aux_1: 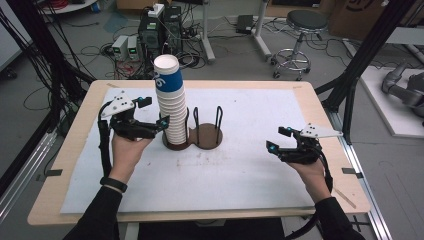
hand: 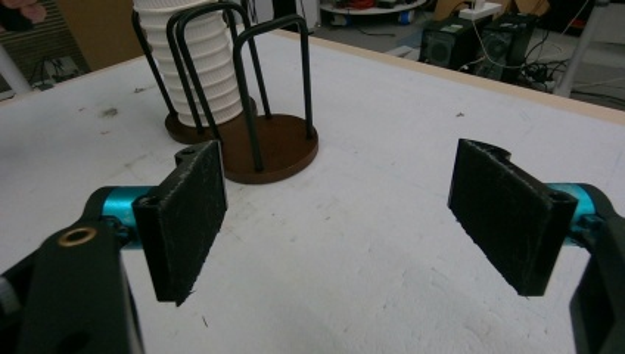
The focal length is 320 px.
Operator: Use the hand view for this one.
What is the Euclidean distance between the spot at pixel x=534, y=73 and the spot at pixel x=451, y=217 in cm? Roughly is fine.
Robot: 195 cm
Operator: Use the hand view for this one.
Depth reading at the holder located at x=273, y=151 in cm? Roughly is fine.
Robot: 31 cm
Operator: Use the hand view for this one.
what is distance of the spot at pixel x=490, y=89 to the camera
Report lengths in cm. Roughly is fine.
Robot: 39 cm
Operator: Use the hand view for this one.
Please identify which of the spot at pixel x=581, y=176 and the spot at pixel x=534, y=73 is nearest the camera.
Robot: The spot at pixel x=581, y=176
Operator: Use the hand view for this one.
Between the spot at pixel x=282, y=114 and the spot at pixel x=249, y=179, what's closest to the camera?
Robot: The spot at pixel x=249, y=179
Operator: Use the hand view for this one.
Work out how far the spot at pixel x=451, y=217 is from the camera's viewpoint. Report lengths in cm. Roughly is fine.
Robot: 24 cm
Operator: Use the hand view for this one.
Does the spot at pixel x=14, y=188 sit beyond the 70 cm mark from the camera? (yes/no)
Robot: No
